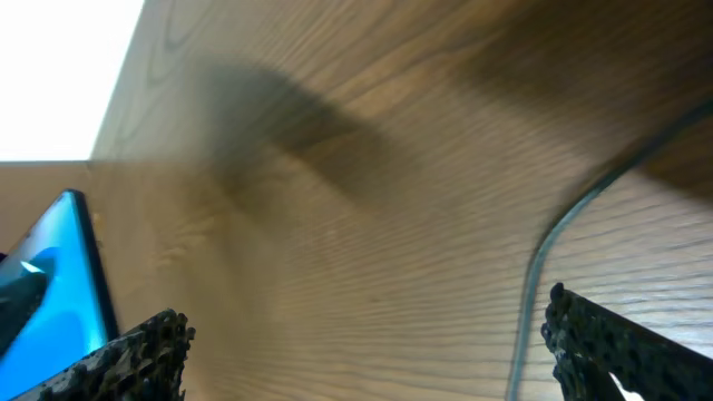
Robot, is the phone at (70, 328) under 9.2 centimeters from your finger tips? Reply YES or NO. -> NO
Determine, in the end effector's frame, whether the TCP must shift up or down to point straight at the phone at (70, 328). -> down
